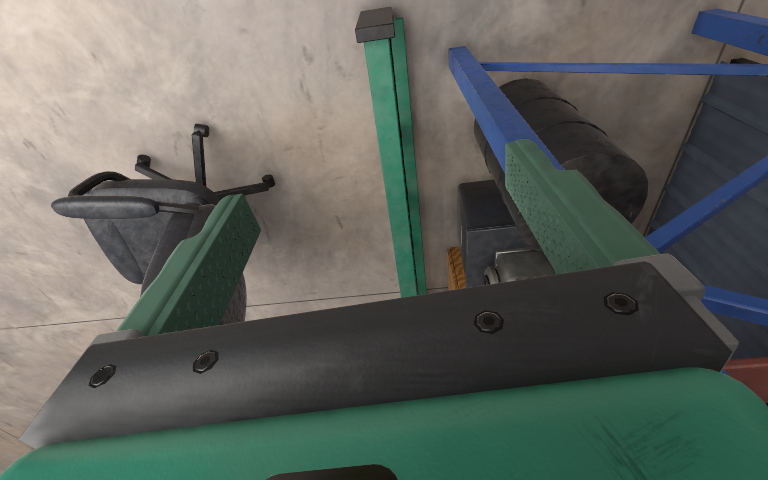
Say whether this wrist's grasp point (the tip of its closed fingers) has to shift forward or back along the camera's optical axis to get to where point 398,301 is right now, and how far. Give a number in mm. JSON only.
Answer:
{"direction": "back", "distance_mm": 84}

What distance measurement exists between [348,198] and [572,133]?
44.01 inches

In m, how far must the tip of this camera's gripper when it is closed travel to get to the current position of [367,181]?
1.714

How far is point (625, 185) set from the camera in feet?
3.450

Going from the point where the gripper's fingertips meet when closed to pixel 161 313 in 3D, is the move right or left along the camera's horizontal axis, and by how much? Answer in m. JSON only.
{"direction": "left", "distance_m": 0.057}

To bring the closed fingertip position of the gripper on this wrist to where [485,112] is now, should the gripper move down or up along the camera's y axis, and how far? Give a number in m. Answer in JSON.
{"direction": "up", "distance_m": 0.310}

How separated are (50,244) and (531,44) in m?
2.746

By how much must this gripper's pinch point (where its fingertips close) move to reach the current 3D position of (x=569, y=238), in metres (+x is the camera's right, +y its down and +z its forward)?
(0.052, 0.021, -0.059)

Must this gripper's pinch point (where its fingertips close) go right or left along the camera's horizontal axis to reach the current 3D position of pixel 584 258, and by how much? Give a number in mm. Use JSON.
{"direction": "right", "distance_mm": 52}

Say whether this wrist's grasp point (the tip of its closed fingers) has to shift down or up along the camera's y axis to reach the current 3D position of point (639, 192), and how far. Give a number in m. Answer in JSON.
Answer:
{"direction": "up", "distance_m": 0.120}

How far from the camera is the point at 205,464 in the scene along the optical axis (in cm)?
4.9

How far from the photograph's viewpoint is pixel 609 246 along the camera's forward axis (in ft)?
0.275

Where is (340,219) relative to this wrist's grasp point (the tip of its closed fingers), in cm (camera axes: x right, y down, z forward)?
(-23.7, -9.2, 184.2)

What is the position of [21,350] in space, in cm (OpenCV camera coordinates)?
(-280.7, 85.6, 278.3)

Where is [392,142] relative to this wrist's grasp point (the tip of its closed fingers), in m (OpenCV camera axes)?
(0.035, -0.333, 1.154)

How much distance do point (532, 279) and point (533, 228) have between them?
0.208 feet

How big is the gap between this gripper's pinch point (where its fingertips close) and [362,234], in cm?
191.5

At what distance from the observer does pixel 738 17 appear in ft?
4.068

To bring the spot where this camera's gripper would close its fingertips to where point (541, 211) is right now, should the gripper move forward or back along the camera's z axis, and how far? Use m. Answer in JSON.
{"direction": "back", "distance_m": 0.040}

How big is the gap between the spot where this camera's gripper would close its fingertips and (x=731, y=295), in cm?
52.8
